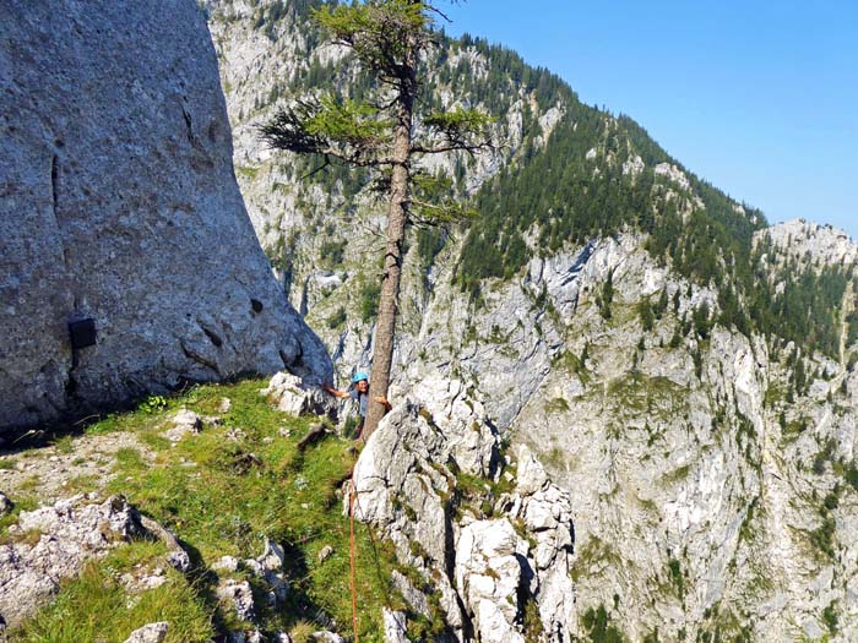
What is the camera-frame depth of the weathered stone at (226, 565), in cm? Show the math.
Edge pixels: (211, 565), (239, 565)
Physical span across the view ≈ 42.6 cm
Span in the image = 239 − 211 = 28 px
Focal length ≈ 480 px
Distance from the camera = focal length × physical span ÷ span in the image = 480 × 42.6 ÷ 28 = 730.3 cm
